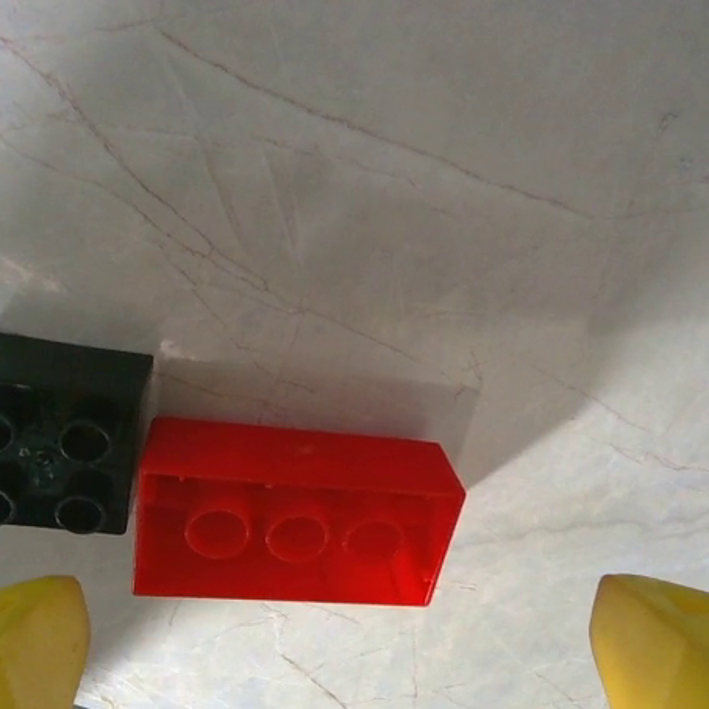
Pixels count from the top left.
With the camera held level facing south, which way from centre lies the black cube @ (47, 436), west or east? east
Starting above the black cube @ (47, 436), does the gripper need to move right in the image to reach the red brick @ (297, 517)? yes
